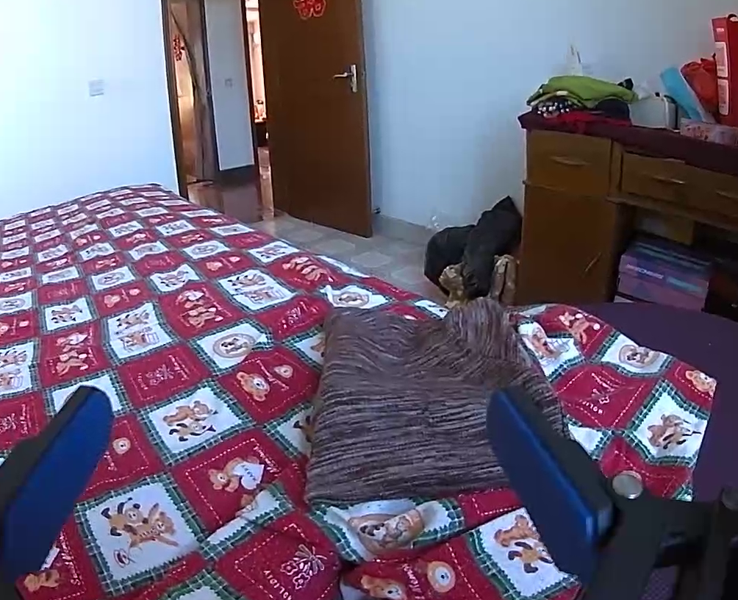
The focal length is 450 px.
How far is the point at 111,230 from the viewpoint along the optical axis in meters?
0.94

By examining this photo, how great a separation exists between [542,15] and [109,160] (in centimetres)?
226.4

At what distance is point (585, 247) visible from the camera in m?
1.21

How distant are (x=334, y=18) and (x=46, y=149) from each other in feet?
5.73

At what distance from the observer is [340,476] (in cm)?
30.9

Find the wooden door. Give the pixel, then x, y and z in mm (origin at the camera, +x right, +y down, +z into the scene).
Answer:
(317,69), at (-273, -1360, 2404)

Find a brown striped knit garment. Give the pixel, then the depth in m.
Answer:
[417, 407], 0.352 m

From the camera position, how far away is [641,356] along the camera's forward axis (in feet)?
1.43

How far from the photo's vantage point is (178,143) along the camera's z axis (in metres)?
2.35

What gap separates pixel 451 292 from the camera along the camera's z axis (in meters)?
1.70

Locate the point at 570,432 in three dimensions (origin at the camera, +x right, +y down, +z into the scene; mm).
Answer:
(181, 118, 358)

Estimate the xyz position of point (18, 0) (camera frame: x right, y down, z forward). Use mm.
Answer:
(-1727, -1519, 1370)

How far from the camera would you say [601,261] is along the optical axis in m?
1.18

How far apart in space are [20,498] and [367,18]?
8.440 ft

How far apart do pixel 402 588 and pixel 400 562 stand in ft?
0.06

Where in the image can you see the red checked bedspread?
(30, 318)

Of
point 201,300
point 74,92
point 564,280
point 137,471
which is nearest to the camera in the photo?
point 137,471

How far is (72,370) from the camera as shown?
44.4 centimetres

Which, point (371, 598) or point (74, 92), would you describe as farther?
point (74, 92)

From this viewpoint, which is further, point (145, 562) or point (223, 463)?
point (223, 463)
